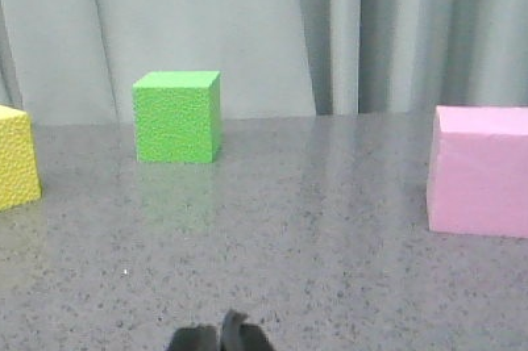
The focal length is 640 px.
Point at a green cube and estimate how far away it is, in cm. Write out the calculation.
Location: (177, 103)
Endpoints: (134, 117), (219, 117)
Apparent span = 219 - 134 = 85 px
Physical span ~ 6.6 cm
Depth = focal length * physical span / apparent span = 640 * 6.6 / 85 = 49.7 cm
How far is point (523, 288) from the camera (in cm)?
31.3
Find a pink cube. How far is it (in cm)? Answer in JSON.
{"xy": [498, 155], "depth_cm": 35.0}
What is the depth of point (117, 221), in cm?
40.6
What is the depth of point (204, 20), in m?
0.614
